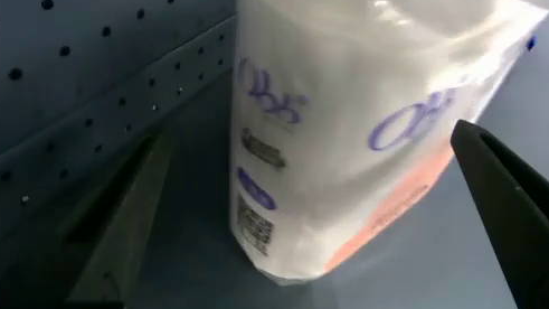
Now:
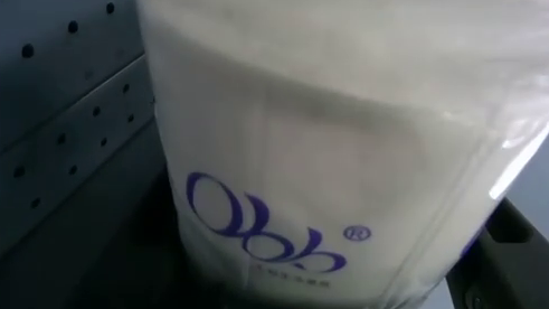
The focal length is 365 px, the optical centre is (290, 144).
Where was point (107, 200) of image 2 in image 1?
[178, 135]
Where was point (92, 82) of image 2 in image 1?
[177, 42]
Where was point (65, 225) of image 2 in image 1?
[147, 147]
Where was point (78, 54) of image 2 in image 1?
[171, 20]
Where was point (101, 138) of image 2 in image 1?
[177, 87]
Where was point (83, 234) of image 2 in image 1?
[159, 155]
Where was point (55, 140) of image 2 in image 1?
[147, 83]
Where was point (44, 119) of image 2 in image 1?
[143, 65]
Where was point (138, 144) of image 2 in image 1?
[203, 97]
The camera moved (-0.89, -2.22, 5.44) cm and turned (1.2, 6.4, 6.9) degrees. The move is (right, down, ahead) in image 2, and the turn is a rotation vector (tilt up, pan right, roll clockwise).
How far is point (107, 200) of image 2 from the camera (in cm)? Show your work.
In image 1: (178, 135)
Lens distortion: small
Without the rotation = (178, 135) rotated by (-1.2, -6.4, -6.9) degrees = (132, 159)
Parallax in y = 159 - 200 = -41 px
Pixels from centre = 159 - 144 = 15 px
Depth = (focal length · move down - pixels from centre · move ahead) / parallax = (365 · (-2.22) - 15 · 5.44) / (-41) = (-810.3 - 81.6) / (-41) = -891.9 / (-41) = 21.8 cm
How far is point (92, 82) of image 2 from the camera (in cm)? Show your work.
In image 1: (177, 42)
Lens distortion: small
Without the rotation = (177, 42) rotated by (-1.2, -6.4, -6.9) degrees = (120, 63)
Parallax in x = 120 - 92 = 28 px
Pixels from centre = 120 - 290 = -170 px
Depth = (focal length · move right - pixels from centre · move ahead) / parallax = (365 · (-0.89) - (-170) · 5.44) / 28 = (-324.85 - (-924.8)) / 28 = 599.95 / 28 = 21.4 cm
